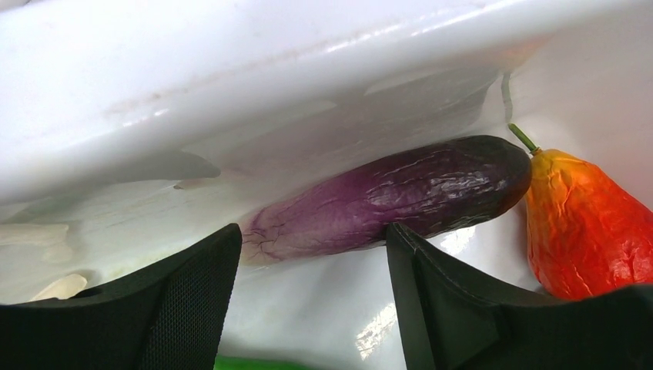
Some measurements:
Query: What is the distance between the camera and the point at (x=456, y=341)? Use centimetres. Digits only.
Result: 7.2
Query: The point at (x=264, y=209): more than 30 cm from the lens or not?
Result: No.
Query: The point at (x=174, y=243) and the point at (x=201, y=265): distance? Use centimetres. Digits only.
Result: 8.8
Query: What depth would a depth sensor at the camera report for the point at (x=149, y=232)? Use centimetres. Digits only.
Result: 16.6
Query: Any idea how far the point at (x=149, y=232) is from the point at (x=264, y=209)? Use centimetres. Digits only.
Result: 5.8
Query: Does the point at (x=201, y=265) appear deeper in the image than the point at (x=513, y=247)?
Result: No.
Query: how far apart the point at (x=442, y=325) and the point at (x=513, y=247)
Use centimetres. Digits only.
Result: 13.5
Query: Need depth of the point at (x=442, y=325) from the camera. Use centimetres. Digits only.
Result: 8.1
